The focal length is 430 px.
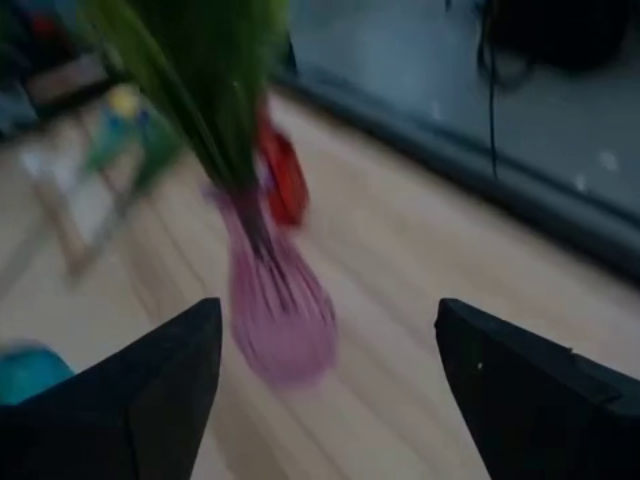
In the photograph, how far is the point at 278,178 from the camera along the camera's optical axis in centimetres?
35.6

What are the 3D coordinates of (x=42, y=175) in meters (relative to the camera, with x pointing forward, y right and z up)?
(0.496, -0.333, 0.078)

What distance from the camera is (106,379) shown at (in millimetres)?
63

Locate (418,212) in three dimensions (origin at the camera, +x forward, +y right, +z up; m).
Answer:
(0.368, 0.081, 0.023)

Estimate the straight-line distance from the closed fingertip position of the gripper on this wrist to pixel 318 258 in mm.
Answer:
240

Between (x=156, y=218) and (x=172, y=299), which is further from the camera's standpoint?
(x=156, y=218)

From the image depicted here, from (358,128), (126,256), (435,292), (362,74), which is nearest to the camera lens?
(435,292)

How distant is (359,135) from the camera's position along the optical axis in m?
0.456

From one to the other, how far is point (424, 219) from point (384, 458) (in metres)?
0.189

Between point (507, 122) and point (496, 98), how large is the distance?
177 mm

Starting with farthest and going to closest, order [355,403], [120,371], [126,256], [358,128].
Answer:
1. [358,128]
2. [126,256]
3. [355,403]
4. [120,371]

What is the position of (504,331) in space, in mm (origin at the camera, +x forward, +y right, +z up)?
(86, 36, -18)

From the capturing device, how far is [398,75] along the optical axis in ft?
7.124

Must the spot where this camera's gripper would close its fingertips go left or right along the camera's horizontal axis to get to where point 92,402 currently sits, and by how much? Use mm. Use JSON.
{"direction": "left", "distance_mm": 34}

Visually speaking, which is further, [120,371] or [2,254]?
[2,254]

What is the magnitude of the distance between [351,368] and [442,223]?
145 mm

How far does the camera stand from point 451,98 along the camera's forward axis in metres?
1.962

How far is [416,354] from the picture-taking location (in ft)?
0.924

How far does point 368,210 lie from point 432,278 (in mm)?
88

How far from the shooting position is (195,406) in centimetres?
8.4

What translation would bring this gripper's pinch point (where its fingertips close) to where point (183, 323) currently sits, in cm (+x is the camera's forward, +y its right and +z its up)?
(-2.3, -3.2, 0.2)

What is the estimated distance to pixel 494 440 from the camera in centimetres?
8.4

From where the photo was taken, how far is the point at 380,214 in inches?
14.69

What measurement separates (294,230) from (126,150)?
26.7 cm

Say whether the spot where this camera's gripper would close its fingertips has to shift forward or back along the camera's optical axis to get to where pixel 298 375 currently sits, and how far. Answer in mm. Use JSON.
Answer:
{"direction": "forward", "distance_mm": 172}

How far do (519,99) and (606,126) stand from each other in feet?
1.114

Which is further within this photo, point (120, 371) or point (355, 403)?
point (355, 403)
